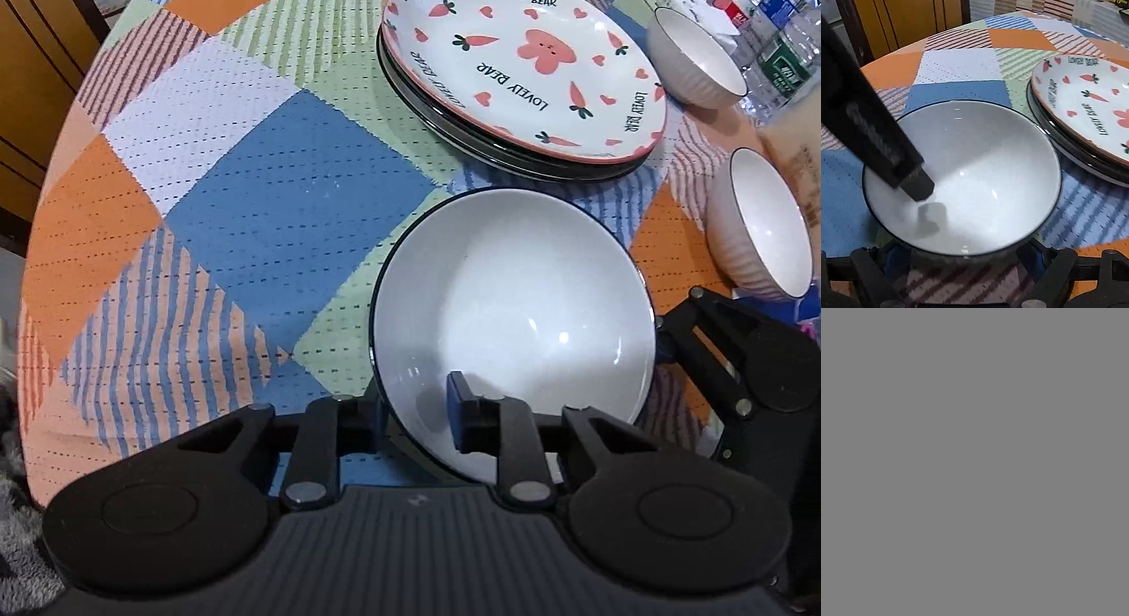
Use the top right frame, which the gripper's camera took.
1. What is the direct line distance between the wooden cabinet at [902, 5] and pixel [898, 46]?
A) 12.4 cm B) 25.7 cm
A) 12.4 cm
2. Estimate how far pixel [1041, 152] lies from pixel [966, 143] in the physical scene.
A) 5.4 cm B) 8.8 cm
A) 5.4 cm
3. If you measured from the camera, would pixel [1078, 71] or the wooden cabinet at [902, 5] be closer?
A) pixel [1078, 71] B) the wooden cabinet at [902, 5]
A) pixel [1078, 71]
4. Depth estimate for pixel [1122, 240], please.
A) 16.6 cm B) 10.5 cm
A) 16.6 cm
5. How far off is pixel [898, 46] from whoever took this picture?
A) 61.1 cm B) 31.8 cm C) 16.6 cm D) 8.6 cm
A) 61.1 cm
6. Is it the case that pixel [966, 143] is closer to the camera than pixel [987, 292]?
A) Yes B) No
B) No
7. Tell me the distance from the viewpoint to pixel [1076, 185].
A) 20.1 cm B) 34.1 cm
A) 20.1 cm
